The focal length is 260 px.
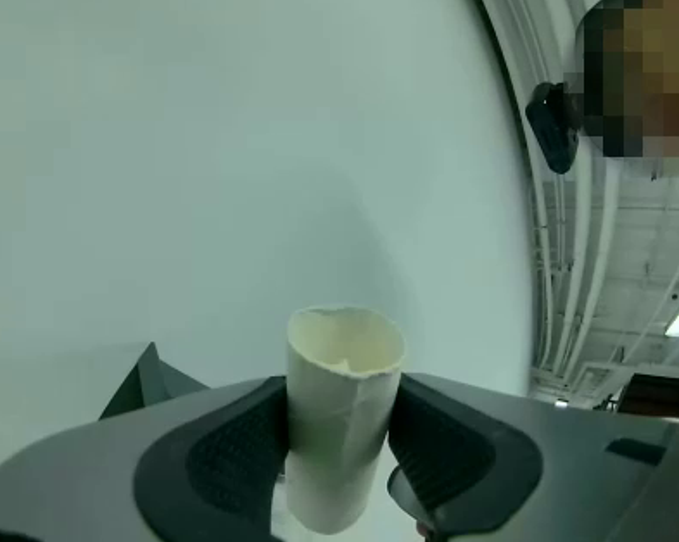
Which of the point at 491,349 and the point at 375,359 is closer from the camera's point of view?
the point at 375,359

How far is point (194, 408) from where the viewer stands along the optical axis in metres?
0.064

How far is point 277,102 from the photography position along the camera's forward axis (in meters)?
0.226

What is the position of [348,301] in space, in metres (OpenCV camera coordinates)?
(0.011, 0.038, 0.328)

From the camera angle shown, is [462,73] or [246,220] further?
[462,73]

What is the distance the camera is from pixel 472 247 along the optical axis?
628mm

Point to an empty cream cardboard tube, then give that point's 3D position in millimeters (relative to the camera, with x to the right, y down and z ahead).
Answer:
[339,404], at (0, 40, 74)

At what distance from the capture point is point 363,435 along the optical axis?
0.081 m

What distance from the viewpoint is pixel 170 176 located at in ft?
0.565

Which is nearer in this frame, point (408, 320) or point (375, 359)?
point (375, 359)

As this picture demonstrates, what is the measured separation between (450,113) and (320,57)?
37.8cm

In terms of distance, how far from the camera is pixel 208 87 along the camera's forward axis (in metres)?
0.178

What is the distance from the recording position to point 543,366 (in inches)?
108.99

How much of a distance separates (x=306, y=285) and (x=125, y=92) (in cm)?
24.2

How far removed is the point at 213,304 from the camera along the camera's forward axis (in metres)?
0.210

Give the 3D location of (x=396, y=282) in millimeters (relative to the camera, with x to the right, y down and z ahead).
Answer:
(88, 18, 399)

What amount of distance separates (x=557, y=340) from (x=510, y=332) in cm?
193.5

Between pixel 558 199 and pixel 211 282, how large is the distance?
5.930ft
